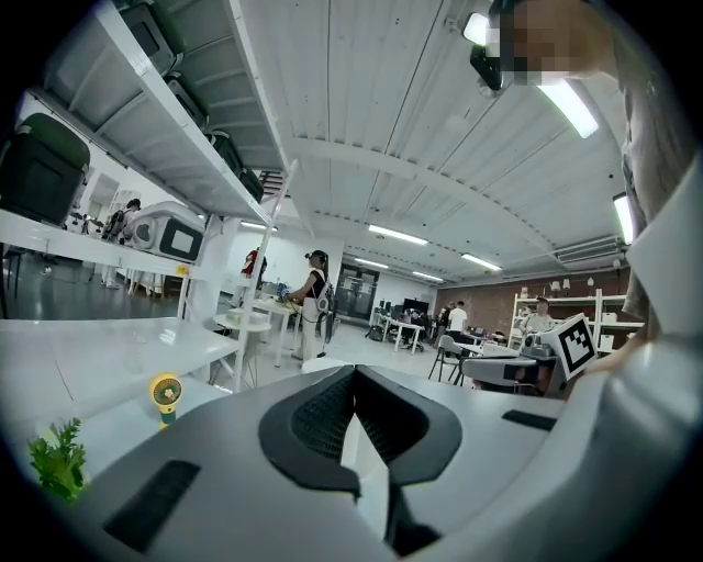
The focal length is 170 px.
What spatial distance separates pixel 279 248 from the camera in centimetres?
459.1

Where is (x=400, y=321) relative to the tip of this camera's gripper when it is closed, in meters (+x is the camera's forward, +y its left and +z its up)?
(4.184, -1.322, -1.039)

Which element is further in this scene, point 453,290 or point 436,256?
point 453,290

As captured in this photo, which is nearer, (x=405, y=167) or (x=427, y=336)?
(x=405, y=167)

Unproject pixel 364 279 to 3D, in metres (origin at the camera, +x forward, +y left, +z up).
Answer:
(4.648, -0.371, 0.036)

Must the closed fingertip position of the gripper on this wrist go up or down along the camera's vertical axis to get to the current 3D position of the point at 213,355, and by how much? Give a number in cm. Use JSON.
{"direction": "down", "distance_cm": 34.1}

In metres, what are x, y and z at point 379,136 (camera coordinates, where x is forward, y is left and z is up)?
(1.573, -0.336, 1.698)

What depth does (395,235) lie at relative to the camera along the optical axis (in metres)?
3.045

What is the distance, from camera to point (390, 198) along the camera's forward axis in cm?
269.8

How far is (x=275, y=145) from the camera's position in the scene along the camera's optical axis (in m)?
0.791

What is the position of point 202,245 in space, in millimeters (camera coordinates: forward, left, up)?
(1014, 1144, 274)

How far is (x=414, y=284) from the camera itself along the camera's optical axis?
15.107ft

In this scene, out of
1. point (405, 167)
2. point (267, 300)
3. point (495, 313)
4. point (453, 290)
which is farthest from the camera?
point (453, 290)

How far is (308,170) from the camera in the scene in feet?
7.895

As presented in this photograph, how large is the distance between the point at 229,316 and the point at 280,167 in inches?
49.54

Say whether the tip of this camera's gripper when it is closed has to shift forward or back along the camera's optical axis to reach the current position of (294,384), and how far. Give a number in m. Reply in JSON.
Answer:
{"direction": "back", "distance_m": 0.034}

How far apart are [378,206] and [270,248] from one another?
3.327 m

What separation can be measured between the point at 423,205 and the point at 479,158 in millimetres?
1285

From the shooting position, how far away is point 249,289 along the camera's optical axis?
97.6 cm

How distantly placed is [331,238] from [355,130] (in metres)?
3.214

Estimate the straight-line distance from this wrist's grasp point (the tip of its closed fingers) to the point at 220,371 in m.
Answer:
2.104

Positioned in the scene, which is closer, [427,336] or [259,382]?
[259,382]

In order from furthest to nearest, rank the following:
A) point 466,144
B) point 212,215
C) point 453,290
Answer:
point 453,290
point 466,144
point 212,215

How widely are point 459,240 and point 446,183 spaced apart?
200.4 cm

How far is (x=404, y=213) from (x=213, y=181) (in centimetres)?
312.8

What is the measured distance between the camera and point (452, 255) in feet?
13.306

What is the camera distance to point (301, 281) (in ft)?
14.739
